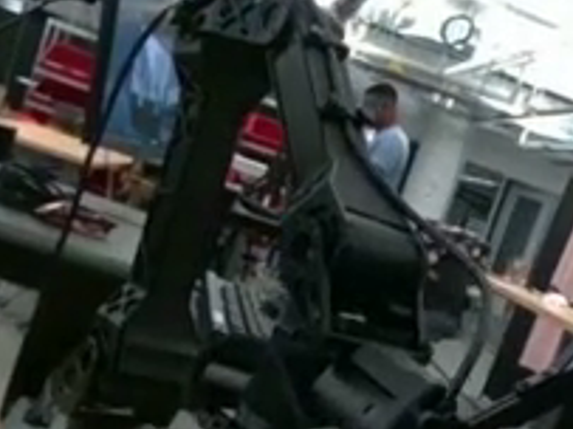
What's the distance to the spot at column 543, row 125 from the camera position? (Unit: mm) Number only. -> 4784
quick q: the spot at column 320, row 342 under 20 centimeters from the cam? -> No
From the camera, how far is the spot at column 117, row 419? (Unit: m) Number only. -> 0.688
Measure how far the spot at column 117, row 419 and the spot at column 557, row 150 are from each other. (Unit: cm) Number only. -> 442.9
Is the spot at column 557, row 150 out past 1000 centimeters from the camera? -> No
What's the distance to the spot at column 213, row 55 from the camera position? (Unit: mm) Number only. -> 661
